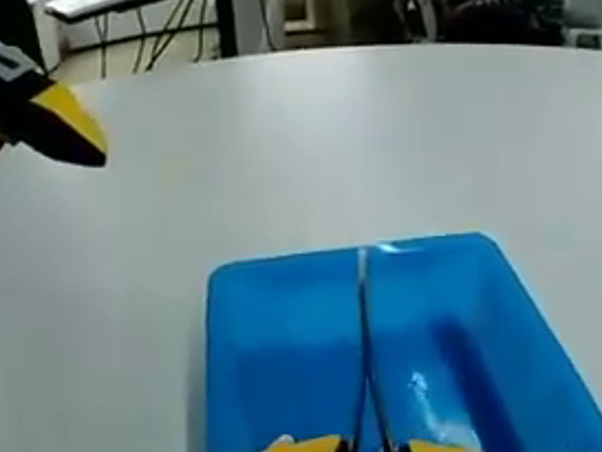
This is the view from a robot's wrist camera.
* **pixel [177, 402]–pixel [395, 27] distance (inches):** 81.7
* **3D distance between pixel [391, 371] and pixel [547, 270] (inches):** 4.7
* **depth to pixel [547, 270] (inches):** 9.6
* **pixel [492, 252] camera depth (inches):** 7.2
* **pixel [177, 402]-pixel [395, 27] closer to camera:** pixel [177, 402]
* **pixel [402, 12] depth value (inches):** 80.1
